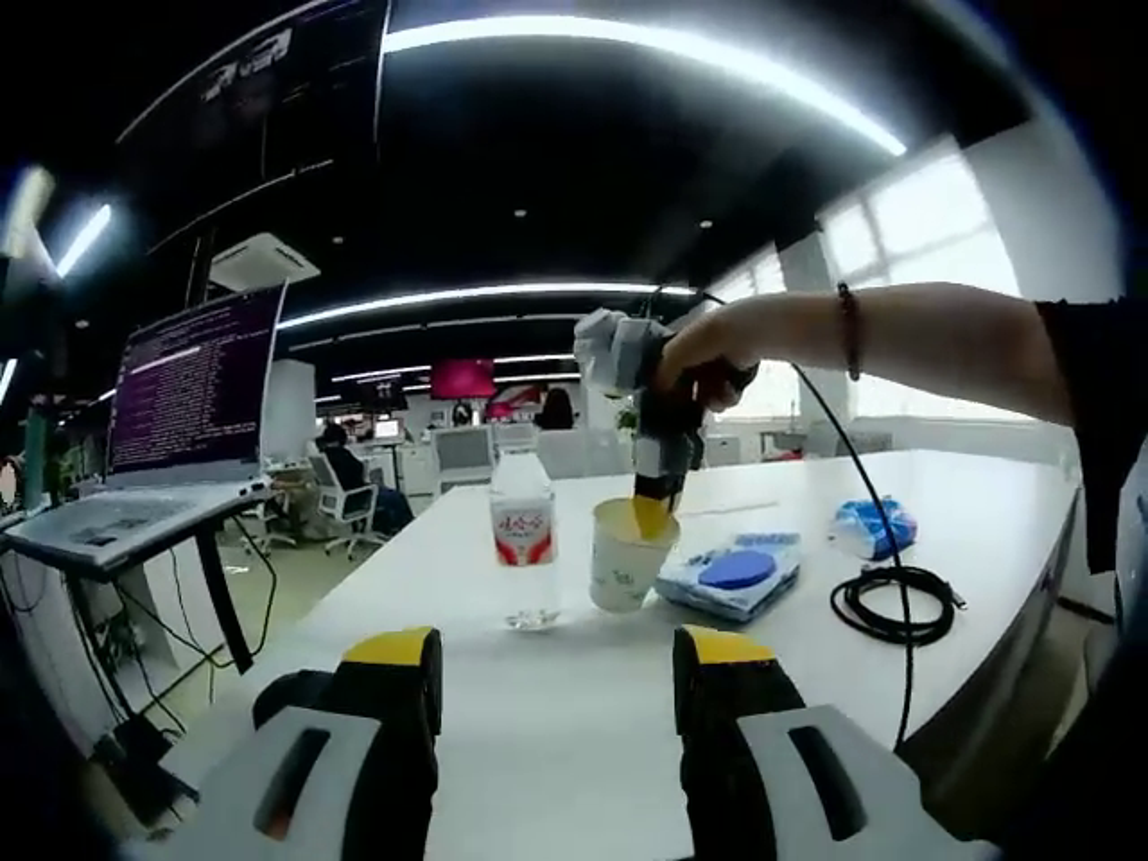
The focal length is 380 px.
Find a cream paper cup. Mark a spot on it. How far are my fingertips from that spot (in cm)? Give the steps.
Where the fingertips would meet: pixel (558, 603), depth ≈ 12.4 cm
Cream paper cup: pixel (634, 555), depth ≈ 28.9 cm
Ahead = object depth - fingertip depth = 28.9 - 12.4 = 16.5 cm
Right of the fingertips ≈ 5.6 cm
Down from the fingertips ≈ 2.6 cm
Straight-line distance = sqrt(ahead^2 + right^2 + down^2) = sqrt(16.5^2 + 5.6^2 + 2.6^2) = 17.6 cm
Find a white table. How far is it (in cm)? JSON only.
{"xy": [537, 736], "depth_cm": 17.7}
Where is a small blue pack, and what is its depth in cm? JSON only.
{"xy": [874, 524], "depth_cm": 36.5}
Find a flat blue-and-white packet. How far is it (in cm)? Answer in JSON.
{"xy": [736, 574], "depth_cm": 34.3}
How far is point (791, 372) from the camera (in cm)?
323.3
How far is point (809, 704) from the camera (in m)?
0.162
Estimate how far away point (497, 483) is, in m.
0.301
